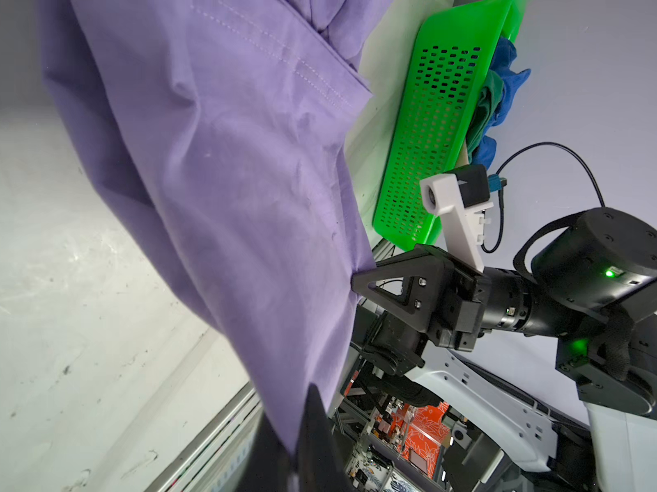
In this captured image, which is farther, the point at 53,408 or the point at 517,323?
the point at 517,323

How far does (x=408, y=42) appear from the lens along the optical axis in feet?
1.17

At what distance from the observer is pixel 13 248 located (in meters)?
0.10

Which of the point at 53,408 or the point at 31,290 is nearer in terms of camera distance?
the point at 31,290

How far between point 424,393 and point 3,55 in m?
0.55

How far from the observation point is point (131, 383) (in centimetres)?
16.8

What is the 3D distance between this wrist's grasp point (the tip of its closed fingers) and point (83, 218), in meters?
0.12

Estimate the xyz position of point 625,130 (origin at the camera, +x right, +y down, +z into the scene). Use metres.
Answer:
(0.465, -0.172, 0.492)

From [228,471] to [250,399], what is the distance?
0.10 metres

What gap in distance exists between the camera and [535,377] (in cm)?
71.4

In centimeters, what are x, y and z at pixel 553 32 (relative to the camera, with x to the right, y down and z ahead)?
(36.3, -32.8, 49.2)

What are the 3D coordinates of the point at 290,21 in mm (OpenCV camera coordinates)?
(-19, -104, 134)

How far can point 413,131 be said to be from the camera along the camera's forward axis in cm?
40.2

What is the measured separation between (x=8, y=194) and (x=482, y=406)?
535 millimetres

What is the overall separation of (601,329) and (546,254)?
75 mm

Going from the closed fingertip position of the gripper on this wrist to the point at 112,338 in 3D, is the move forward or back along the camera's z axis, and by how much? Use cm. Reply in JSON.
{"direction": "forward", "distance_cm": 5.0}

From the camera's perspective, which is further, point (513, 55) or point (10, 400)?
point (513, 55)

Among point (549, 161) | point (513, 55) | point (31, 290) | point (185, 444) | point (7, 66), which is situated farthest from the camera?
point (549, 161)

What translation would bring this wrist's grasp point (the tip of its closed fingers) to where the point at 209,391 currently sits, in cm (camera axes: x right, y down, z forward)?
(-10.2, 7.9, 15.5)

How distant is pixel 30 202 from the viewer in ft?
0.31

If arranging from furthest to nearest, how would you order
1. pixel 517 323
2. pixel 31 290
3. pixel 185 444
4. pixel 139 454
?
pixel 517 323
pixel 185 444
pixel 139 454
pixel 31 290

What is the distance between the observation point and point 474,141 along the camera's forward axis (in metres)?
0.38

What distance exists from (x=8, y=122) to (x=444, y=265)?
29.2cm

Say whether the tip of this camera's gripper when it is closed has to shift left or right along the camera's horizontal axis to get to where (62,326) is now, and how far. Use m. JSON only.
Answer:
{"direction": "left", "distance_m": 0.118}

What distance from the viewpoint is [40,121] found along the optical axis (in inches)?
3.48

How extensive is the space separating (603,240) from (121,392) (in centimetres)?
36.0

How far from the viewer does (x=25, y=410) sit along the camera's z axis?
0.392ft
